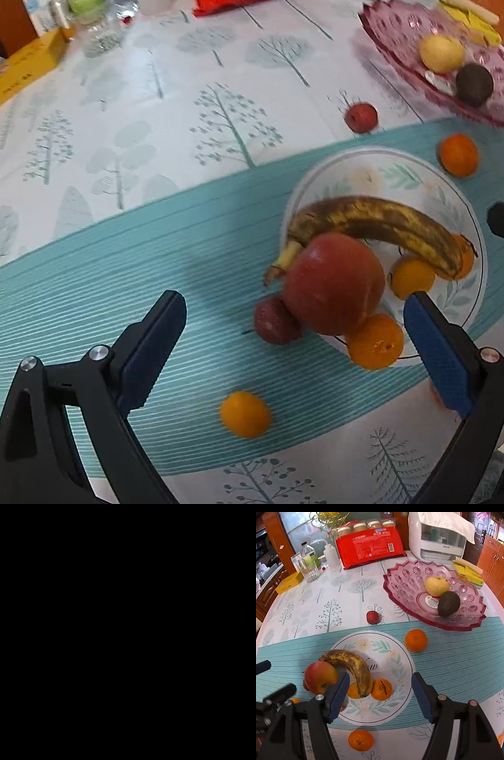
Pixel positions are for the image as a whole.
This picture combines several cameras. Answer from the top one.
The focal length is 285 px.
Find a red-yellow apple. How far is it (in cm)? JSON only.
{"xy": [331, 282], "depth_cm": 15.7}
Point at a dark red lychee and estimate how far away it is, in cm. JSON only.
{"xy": [274, 319], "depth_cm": 17.5}
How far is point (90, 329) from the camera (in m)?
0.181
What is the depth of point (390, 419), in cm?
17.3
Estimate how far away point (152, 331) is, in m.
0.082
